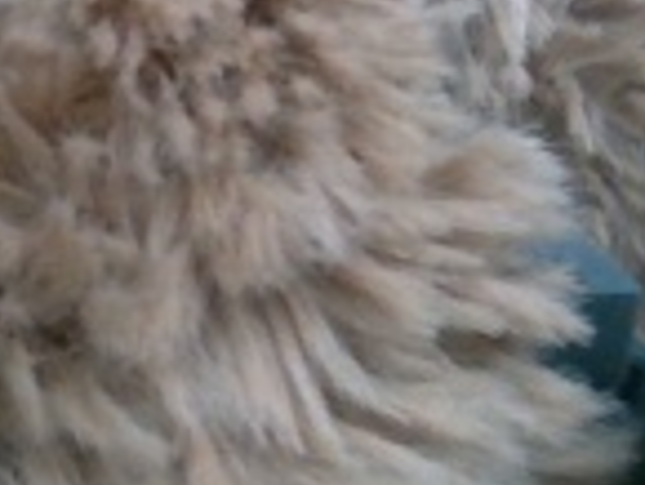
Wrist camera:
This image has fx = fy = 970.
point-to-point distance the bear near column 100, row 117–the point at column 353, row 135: 2 cm.
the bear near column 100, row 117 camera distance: 7 cm.
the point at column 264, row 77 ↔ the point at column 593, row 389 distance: 3 cm.
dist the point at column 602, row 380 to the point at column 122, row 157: 4 cm.
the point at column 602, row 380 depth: 8 cm.
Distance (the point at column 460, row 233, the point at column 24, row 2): 4 cm.
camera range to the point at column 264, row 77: 7 cm.
